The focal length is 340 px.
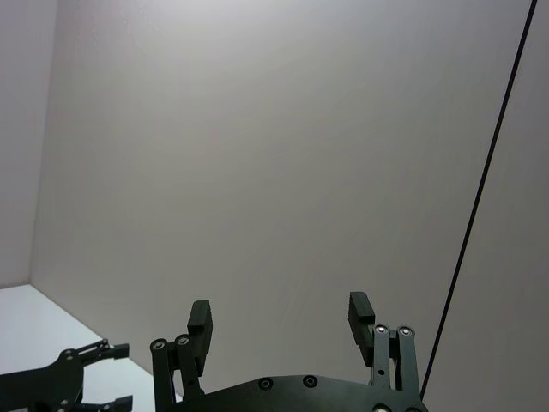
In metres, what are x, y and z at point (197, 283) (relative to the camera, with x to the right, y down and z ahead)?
(-0.131, 0.137, 0.596)

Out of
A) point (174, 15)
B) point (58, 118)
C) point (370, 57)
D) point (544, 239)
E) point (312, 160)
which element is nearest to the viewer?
point (544, 239)

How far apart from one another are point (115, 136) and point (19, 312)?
1.524 feet

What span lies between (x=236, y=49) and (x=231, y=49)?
0.42 inches

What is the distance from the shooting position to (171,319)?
637 millimetres

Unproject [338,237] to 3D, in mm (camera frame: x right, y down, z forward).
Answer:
(87, 41, 446)

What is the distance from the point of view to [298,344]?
49.1cm

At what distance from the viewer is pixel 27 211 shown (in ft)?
2.849

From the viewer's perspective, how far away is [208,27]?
1.830 feet

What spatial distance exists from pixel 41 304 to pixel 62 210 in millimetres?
230

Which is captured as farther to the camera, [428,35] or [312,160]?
[312,160]

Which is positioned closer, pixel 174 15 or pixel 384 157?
pixel 384 157

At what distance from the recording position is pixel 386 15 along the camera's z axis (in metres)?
0.402

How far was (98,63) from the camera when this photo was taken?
73.1 centimetres

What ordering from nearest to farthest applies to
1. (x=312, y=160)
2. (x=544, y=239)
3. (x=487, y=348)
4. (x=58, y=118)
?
1. (x=544, y=239)
2. (x=487, y=348)
3. (x=312, y=160)
4. (x=58, y=118)

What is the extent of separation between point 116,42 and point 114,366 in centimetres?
65.6

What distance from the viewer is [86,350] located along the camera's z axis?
422 mm

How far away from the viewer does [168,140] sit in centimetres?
62.1

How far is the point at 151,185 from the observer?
0.652 m

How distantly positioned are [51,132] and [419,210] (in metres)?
0.890

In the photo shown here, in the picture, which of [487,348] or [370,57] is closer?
[487,348]

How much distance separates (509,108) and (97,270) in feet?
2.643

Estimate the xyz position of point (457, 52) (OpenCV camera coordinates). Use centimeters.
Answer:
(20.0, -16.5, 36.0)
